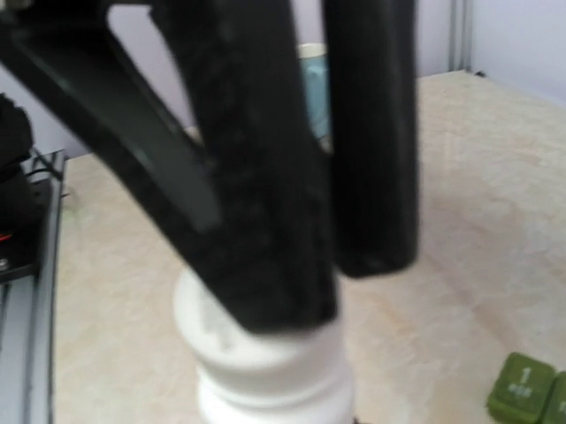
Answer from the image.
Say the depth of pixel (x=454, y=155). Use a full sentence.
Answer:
From where the picture was taken, pixel (x=454, y=155) is about 50.1 cm away.
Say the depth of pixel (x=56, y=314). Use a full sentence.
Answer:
From where the picture was taken, pixel (x=56, y=314) is about 33.7 cm away.
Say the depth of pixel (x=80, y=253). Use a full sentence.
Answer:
From where the picture was taken, pixel (x=80, y=253) is about 40.9 cm away.
